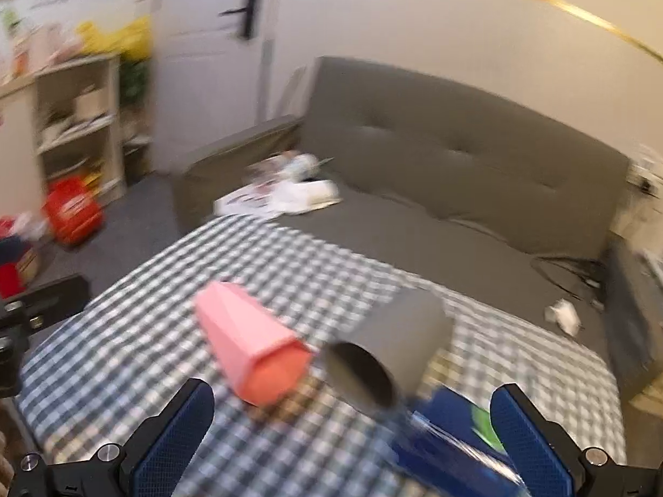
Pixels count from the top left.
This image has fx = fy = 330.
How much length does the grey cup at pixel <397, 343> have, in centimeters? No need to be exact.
11cm
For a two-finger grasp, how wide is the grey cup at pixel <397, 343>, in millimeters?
65mm
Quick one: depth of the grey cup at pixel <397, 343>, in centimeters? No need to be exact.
23cm
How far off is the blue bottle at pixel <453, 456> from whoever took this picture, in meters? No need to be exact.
0.18m
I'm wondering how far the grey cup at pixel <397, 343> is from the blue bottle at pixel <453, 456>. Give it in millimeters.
88mm
